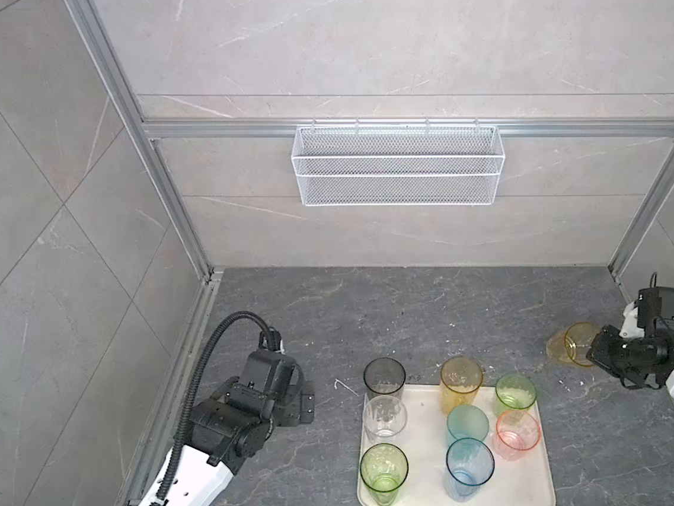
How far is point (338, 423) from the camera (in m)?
0.94
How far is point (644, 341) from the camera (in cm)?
60.3
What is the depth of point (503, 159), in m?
0.87
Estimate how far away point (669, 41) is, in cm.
83.2
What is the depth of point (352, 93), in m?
0.90
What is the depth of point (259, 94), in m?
0.90
